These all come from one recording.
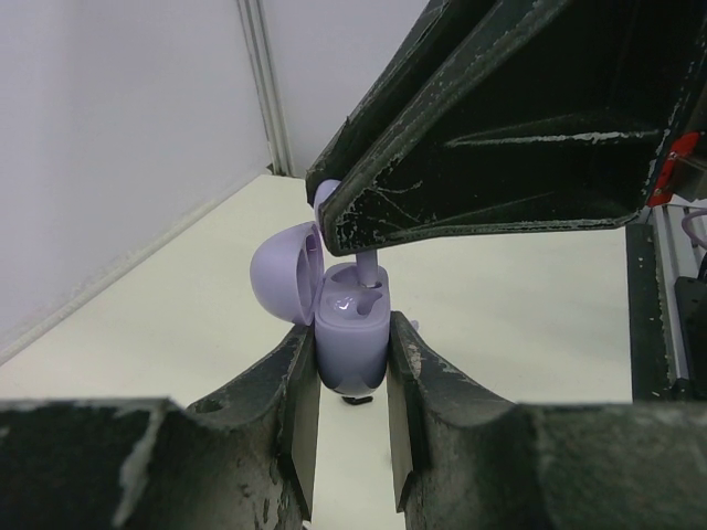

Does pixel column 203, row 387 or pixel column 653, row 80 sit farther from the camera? pixel column 203, row 387
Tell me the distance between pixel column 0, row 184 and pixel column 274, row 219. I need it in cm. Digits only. 38.3
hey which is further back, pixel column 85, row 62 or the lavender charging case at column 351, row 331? pixel column 85, row 62
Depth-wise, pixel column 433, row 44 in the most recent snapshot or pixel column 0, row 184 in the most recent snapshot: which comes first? pixel column 433, row 44 in the most recent snapshot
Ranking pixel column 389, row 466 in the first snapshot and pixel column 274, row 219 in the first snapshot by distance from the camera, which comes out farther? pixel column 274, row 219 in the first snapshot
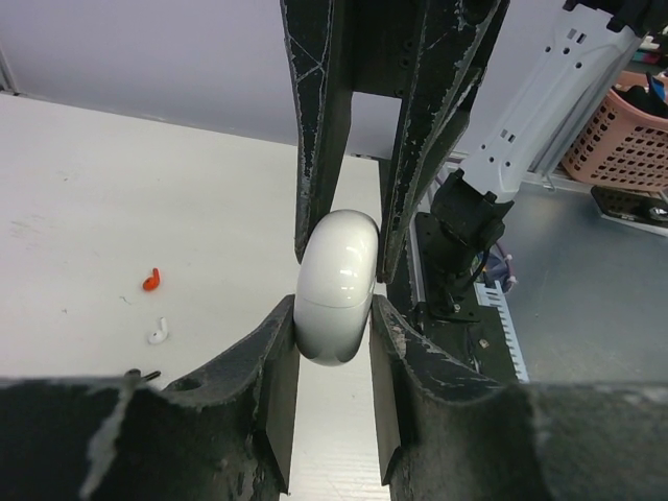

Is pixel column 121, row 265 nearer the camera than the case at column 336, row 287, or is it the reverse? case at column 336, row 287
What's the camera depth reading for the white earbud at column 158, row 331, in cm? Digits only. 43.1
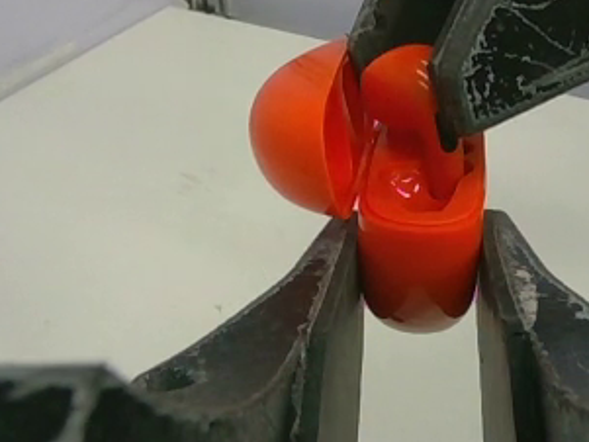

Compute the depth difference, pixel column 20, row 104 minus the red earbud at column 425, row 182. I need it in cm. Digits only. 63.1
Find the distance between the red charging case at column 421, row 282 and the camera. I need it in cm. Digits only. 11.8
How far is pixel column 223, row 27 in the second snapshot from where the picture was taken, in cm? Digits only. 65.0
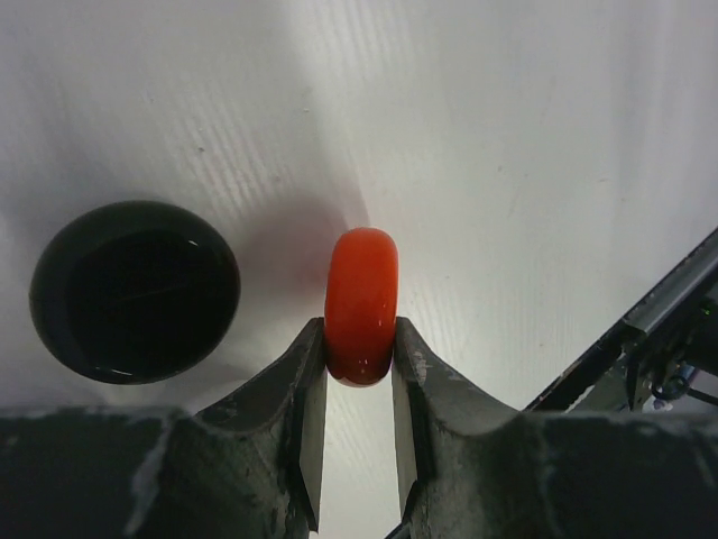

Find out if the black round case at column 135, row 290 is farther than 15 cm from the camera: Nope.
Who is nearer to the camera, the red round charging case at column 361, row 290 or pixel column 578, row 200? red round charging case at column 361, row 290
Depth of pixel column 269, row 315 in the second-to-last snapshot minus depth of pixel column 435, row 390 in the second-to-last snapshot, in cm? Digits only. -36.6
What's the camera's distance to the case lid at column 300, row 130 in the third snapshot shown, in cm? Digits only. 11.7
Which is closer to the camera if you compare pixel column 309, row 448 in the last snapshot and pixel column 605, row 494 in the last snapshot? pixel column 605, row 494 in the last snapshot
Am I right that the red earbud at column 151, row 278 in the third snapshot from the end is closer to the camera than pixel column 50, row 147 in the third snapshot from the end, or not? Yep.
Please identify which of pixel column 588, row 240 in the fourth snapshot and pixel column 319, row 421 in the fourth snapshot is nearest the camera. pixel column 319, row 421 in the fourth snapshot
